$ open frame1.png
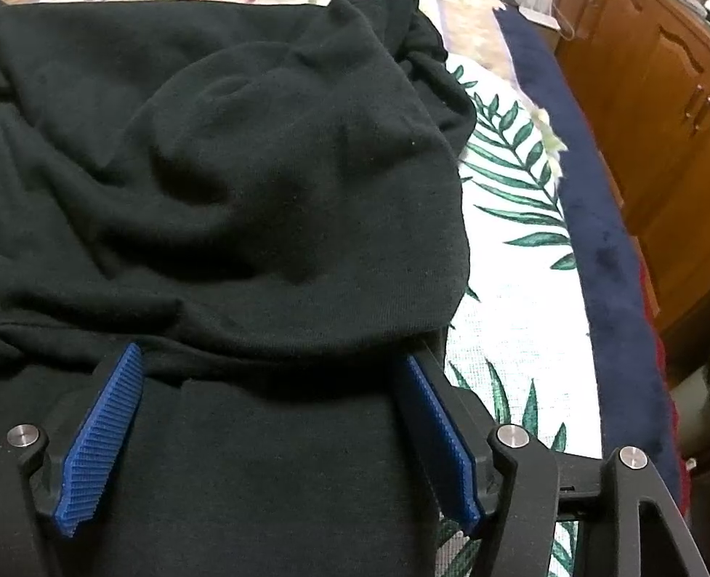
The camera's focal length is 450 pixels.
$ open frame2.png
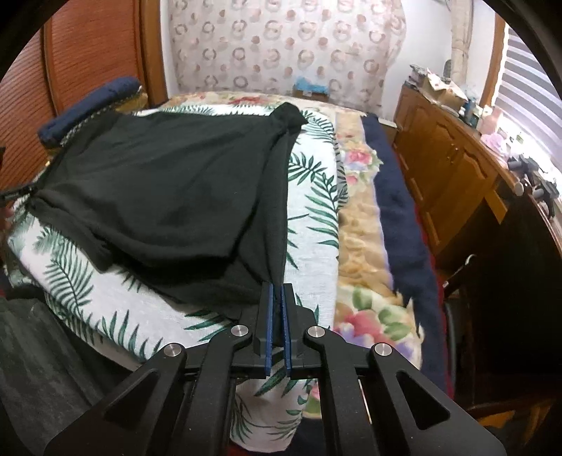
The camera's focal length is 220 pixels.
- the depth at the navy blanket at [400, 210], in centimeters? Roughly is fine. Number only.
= 61
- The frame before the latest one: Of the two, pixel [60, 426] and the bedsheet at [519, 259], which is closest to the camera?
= pixel [60, 426]
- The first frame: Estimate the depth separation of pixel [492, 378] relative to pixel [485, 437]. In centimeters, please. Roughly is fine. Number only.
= 6
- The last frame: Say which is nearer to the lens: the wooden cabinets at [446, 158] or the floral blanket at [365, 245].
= floral blanket
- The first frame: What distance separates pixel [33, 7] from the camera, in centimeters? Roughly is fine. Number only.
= 15
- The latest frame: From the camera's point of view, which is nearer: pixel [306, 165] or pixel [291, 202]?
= pixel [291, 202]
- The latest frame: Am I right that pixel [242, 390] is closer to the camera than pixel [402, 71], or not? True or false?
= true
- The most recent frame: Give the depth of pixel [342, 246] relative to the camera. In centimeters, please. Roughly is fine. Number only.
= 51
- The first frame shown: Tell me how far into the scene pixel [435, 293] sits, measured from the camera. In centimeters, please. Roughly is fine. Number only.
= 11
